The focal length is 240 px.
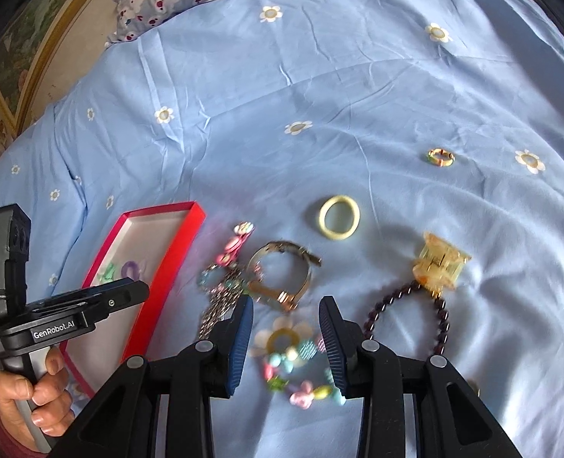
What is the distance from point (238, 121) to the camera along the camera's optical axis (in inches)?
16.62

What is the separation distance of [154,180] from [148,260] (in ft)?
0.93

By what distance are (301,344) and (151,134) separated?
55.5 centimetres

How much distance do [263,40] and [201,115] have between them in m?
0.21

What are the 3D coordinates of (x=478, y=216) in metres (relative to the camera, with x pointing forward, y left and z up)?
(0.135, -0.152, 0.012)

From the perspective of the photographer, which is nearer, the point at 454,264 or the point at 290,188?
the point at 454,264

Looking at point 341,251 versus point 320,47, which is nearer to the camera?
point 341,251

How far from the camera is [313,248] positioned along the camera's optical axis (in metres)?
0.20

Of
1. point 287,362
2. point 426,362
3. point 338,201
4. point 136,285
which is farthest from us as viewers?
point 338,201

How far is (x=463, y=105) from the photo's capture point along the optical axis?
0.23m

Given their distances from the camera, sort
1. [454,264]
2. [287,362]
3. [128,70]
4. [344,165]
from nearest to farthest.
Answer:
[454,264]
[287,362]
[344,165]
[128,70]

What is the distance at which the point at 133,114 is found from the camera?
1.494ft

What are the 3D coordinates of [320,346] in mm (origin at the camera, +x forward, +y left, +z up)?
(143, -26, -79)

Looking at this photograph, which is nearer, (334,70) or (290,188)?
(290,188)

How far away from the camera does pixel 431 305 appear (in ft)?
0.42

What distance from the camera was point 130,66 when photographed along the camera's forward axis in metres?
0.40

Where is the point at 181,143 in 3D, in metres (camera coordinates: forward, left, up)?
(0.471, 0.226, 0.195)

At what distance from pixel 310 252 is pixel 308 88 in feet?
1.04

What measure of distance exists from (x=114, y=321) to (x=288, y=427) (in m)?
0.27

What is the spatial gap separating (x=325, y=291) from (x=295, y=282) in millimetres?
28

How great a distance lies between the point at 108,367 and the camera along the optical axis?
198mm

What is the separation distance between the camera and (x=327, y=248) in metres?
0.19

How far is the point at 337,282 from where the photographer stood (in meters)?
0.17
